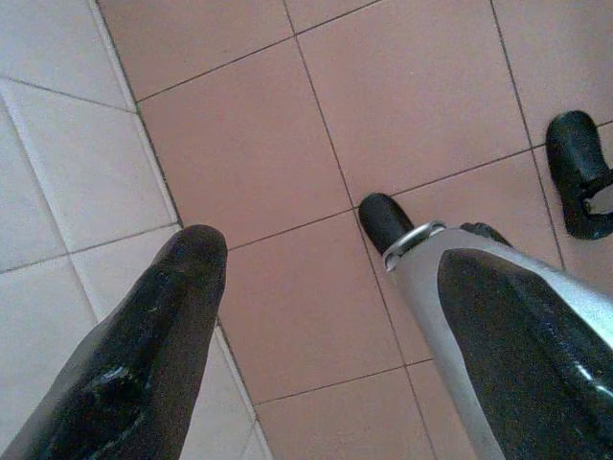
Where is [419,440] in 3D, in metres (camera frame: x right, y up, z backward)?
(0.198, -0.382, -0.703)

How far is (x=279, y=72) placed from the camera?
0.622m

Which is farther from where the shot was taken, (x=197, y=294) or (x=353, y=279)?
(x=353, y=279)

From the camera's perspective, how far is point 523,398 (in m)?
0.067

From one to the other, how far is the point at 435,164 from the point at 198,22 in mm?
443

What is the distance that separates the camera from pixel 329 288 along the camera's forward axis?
0.664 metres

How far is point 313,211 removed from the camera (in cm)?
64.8

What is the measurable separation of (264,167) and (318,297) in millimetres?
237

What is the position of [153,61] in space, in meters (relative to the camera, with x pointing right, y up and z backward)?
(-0.260, 0.279, -0.648)

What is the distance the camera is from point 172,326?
65mm

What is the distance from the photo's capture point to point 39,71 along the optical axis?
1.553ft

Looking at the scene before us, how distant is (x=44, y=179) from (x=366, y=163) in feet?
1.417

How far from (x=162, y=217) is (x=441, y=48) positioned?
50.4 cm

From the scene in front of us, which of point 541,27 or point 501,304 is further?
point 541,27

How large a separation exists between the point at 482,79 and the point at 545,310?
60.8cm

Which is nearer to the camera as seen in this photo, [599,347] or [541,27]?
[599,347]

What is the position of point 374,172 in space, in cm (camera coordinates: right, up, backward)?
(10.4, 9.1, -62.4)

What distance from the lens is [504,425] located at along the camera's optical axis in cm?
7.4

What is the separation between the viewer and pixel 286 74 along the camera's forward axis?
2.034 ft

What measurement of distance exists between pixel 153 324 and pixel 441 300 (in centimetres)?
7.4

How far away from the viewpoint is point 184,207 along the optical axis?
2.203 ft
